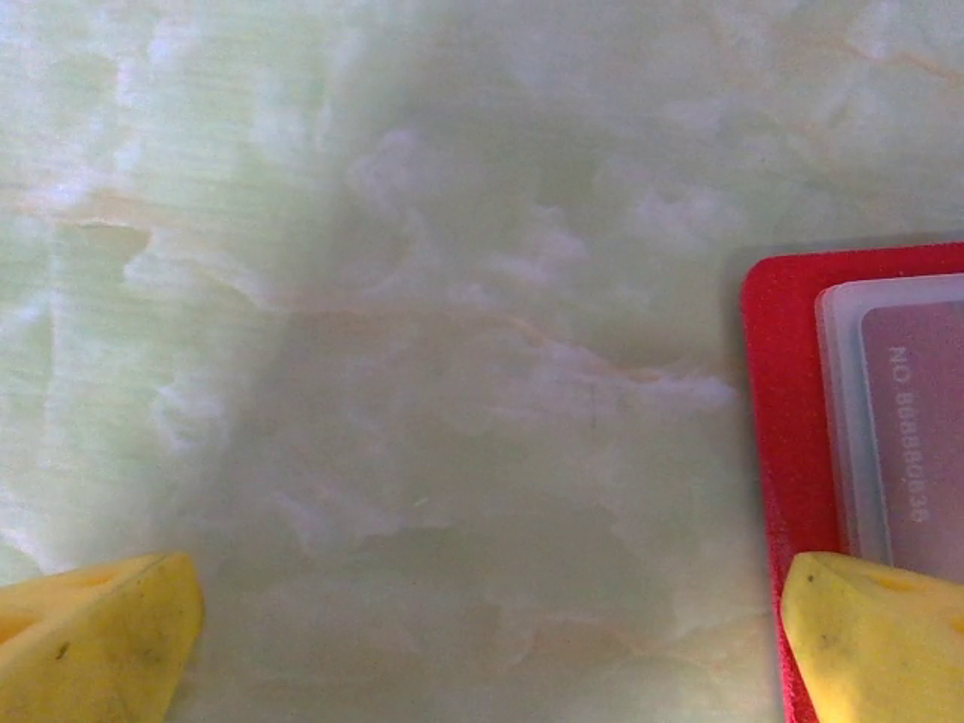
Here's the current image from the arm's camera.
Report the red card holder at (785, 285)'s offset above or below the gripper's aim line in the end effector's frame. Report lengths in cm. 3.6 cm up.
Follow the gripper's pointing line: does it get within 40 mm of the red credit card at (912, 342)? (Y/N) N.
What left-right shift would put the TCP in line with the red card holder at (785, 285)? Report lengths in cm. 4.9 cm right.
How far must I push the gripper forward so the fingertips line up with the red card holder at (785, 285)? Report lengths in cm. 2.4 cm.
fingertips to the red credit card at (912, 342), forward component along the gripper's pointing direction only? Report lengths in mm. 14 mm.
